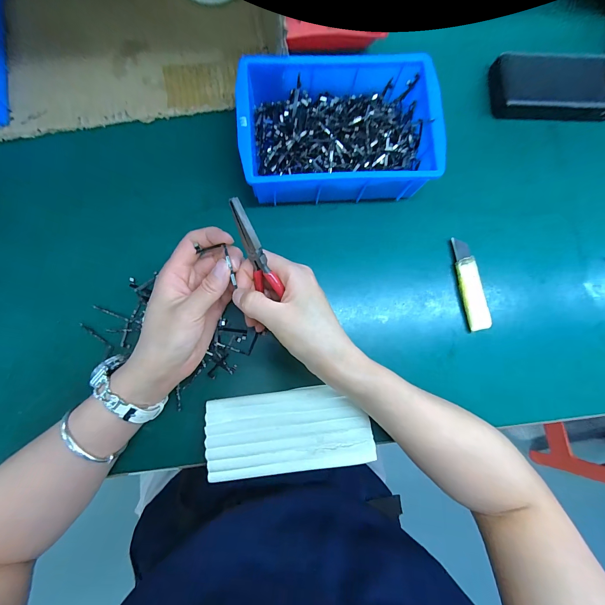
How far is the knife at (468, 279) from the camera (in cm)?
35.1
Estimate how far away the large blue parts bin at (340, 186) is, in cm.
33.5
